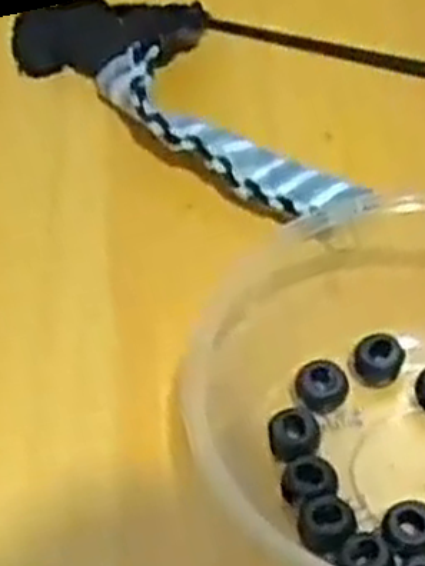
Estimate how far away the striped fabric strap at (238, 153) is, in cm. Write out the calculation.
Edges: (107, 62), (342, 218)
True size: about 11.0 cm
Size in pixels = sqrt((342 - 107)^2 + (218 - 62)^2) = 282 px
Focal length: about 1090 px
Distance from the camera = focal length * true size / size in pixels = 1090 * 11.0 / 282 = 42.5 cm
